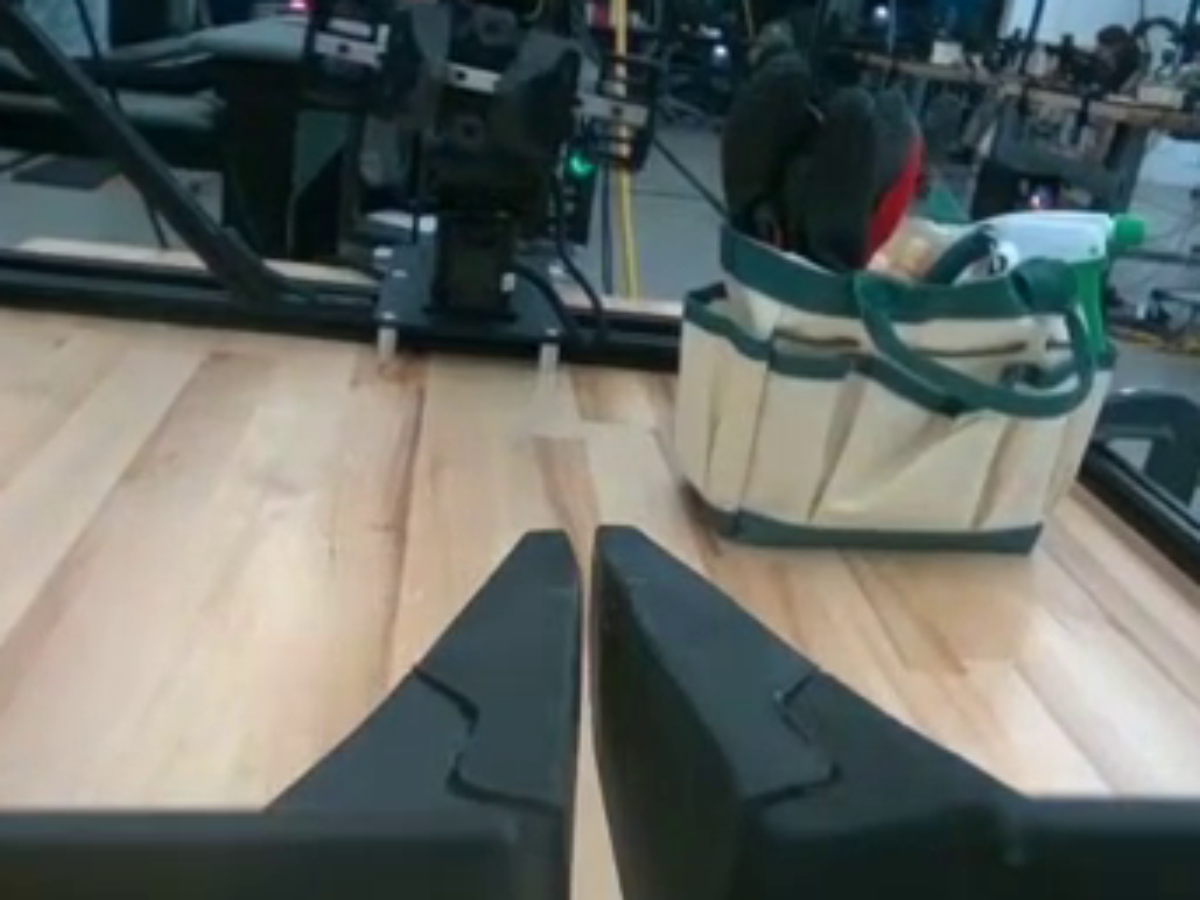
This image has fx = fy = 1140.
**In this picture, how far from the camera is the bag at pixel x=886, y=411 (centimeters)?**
49.9 centimeters

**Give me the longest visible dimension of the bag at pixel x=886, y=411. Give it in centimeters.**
19.3 centimeters

